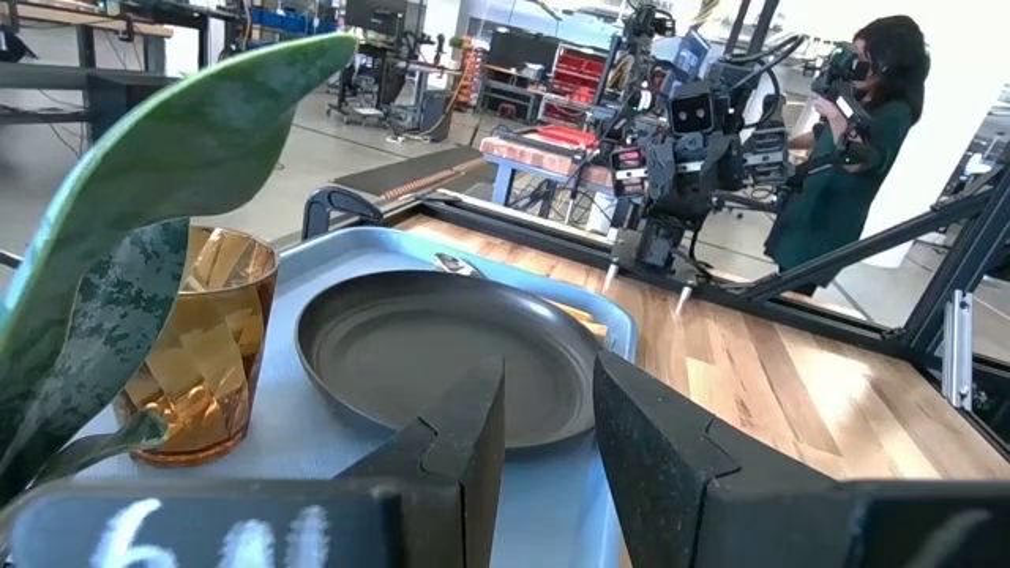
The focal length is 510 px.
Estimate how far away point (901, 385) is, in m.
0.61
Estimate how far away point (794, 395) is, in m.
0.53
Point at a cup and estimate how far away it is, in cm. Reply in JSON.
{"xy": [194, 379], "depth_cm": 25.5}
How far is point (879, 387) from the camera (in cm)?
59.1
